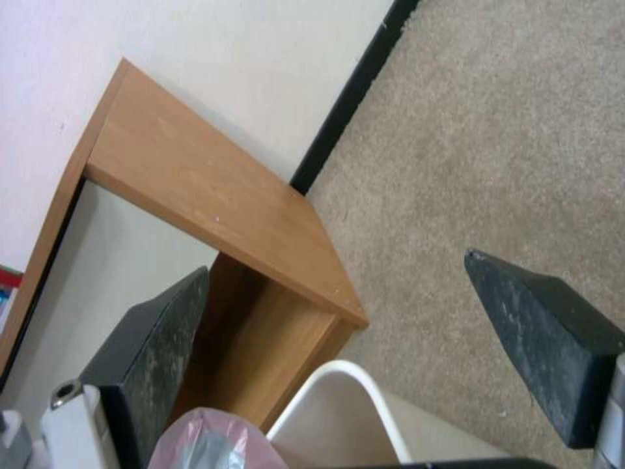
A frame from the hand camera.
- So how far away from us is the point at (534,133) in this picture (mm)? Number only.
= 440
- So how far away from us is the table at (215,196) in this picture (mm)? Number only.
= 443
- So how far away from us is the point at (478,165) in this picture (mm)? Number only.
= 492
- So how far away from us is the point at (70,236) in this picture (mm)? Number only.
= 322
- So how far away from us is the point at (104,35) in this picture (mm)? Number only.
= 548
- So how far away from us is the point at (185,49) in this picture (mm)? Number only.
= 599
